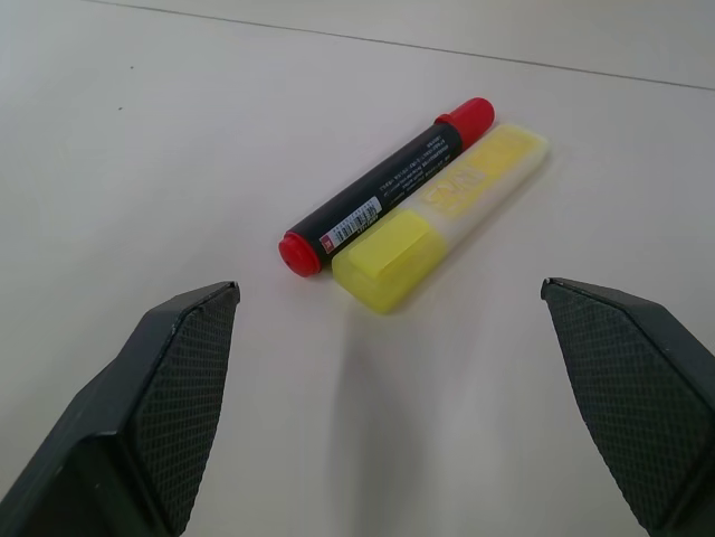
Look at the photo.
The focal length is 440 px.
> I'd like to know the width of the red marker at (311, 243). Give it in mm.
17 mm
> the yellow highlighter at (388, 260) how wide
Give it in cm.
2.5 cm
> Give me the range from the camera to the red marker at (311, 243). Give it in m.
0.155 m
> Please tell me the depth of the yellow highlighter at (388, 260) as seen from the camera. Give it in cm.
15.1 cm
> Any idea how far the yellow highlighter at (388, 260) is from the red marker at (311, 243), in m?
0.028 m
